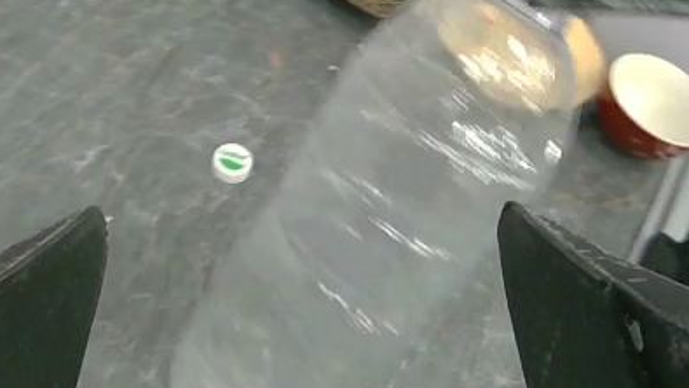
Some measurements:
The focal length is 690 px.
- Looking at this frame, how far are the fingertips from the cap @ (231, 158) in centimeters? Format: JSON
- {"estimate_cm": 41.6}
